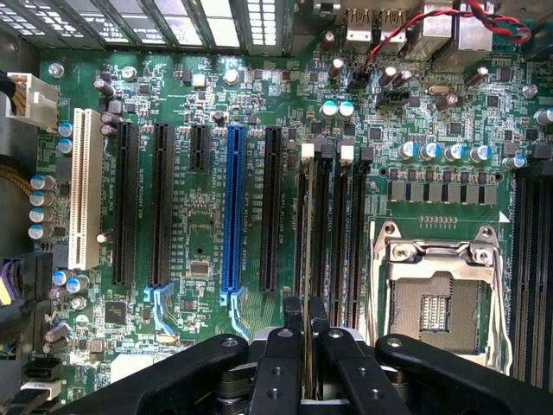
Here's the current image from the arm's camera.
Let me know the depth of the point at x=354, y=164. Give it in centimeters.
That's 18.7 cm.
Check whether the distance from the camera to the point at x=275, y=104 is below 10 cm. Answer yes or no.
no
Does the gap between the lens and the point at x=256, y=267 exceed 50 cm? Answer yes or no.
no
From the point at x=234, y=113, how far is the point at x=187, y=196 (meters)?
0.054 m or so.
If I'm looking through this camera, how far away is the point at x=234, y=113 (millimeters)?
Looks like 193 mm.
